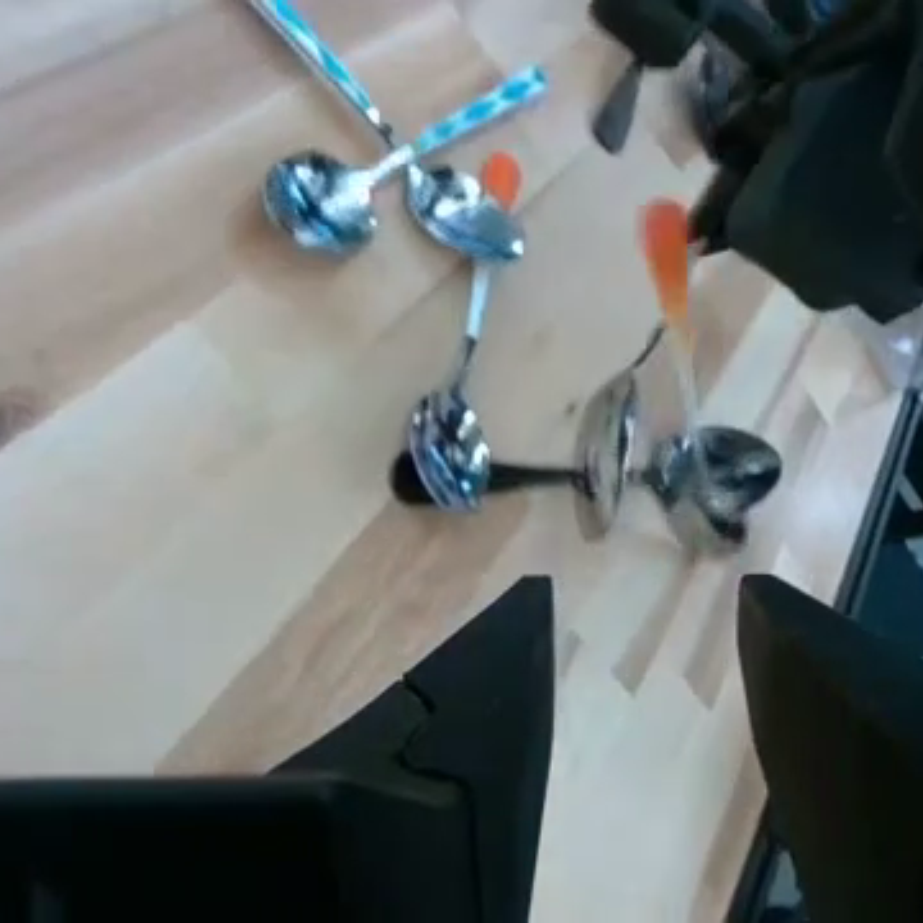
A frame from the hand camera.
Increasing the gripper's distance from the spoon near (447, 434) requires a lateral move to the right.
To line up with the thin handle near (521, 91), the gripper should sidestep left.
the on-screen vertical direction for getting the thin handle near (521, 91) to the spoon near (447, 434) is down
